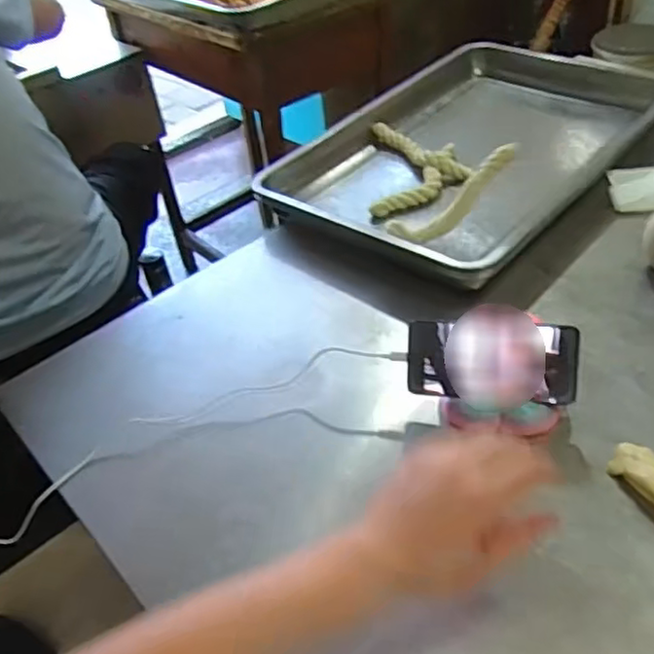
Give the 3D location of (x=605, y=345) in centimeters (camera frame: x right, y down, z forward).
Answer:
(32.9, 2.2, 76.5)

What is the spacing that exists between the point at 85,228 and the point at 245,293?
33.5 cm

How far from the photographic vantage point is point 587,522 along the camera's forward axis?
21.84 inches

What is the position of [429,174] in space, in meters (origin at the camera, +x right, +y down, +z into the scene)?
(0.157, -0.233, 1.000)

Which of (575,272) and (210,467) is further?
(575,272)

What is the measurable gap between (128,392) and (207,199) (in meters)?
2.05

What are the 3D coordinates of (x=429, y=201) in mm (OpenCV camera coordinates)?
(153, -186, 975)

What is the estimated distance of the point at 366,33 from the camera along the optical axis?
1.42 metres

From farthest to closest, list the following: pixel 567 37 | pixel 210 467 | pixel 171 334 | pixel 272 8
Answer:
pixel 567 37 → pixel 272 8 → pixel 171 334 → pixel 210 467

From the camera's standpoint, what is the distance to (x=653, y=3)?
2245mm

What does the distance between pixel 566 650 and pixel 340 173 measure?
2.614 feet

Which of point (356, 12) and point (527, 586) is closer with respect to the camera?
point (527, 586)

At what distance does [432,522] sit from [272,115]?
1.11 meters

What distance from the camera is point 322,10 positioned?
1.31 metres

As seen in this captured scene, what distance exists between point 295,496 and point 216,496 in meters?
0.08

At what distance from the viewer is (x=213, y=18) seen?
1187 millimetres

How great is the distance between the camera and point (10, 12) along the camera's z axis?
0.93 m

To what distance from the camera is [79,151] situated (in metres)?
1.60

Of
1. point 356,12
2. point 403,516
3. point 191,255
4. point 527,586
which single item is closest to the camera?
point 403,516

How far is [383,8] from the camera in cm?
139.6

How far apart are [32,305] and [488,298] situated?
0.69m

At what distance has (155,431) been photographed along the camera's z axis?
698 mm

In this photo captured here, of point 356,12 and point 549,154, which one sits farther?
point 356,12
